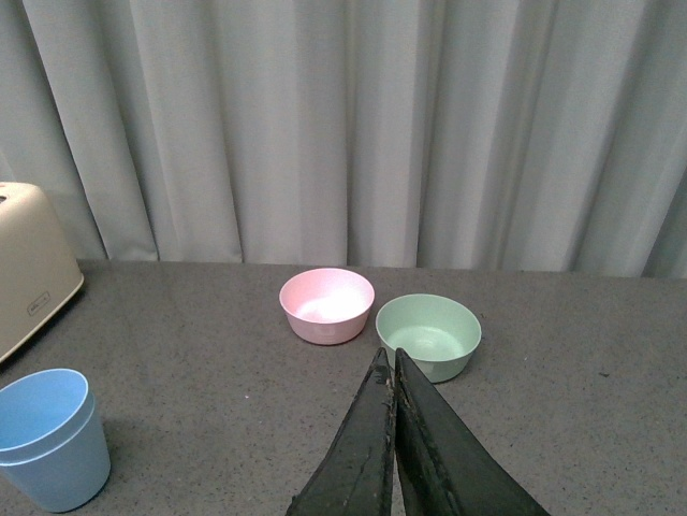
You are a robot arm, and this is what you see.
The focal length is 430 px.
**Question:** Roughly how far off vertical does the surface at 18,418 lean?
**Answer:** 30°.

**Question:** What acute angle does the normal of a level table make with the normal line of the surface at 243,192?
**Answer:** 89°.

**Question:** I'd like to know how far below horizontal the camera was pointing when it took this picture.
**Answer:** 30°.

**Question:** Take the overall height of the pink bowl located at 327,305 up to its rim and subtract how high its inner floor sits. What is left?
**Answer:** 4.5 cm.

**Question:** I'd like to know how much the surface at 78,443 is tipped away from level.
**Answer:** 84°.

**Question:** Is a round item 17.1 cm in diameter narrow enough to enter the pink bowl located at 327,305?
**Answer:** No.

